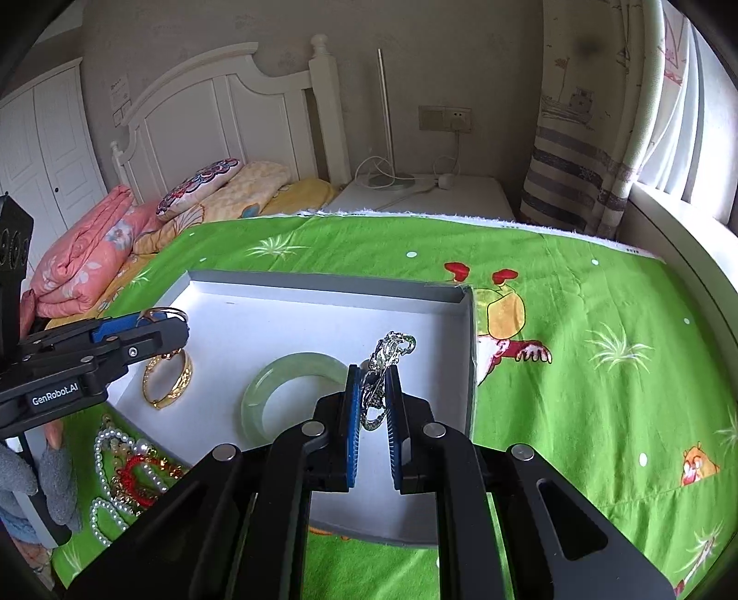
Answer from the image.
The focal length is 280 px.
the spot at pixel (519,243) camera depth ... 11.3 in
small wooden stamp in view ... nope
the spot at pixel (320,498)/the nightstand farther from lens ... the nightstand
